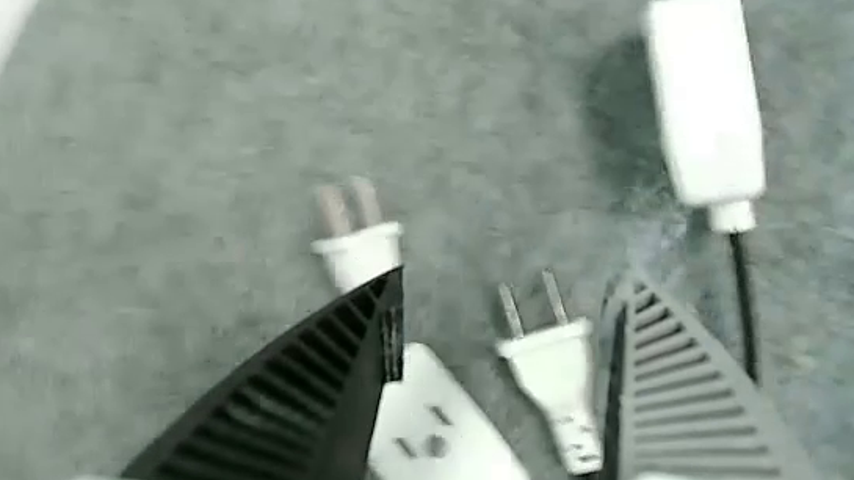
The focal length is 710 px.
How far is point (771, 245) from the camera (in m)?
0.18
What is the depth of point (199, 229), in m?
0.24
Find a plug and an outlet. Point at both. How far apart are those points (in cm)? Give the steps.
Plug: at (549, 360), depth ≈ 18.4 cm
Outlet: at (441, 454), depth ≈ 17.4 cm
Gap in the image plane ≈ 3.5 cm
Depth gap = 18.4 - 17.4 = 1.0 cm
Distance = √(gap in the image plane² + depth gap²) = √(3.5² + 1.0²) = 3.6 cm
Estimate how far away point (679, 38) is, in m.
0.16
